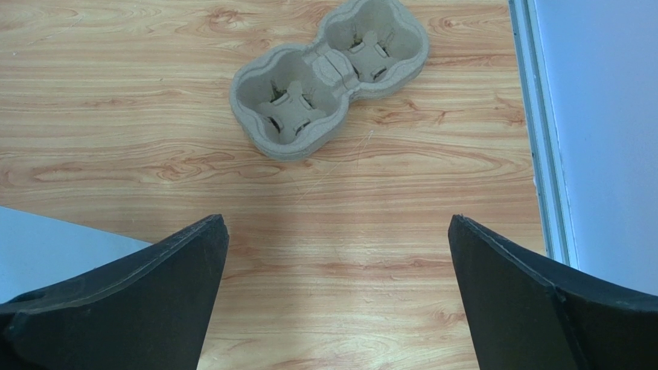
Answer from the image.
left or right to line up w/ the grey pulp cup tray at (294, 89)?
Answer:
Left
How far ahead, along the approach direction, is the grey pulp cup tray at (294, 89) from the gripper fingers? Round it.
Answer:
Around 27 centimeters
